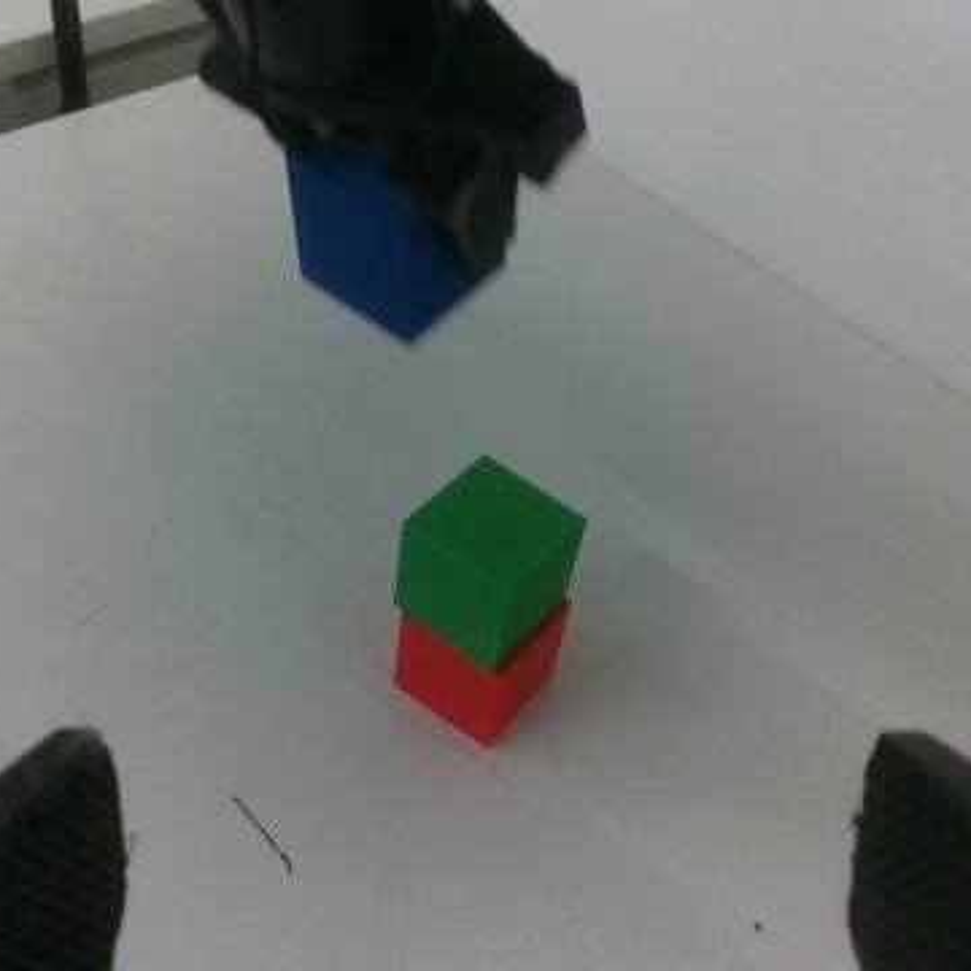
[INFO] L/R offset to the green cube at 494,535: Right 1.7 cm
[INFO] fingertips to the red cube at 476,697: 36.6 cm
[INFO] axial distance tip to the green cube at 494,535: 31.3 cm
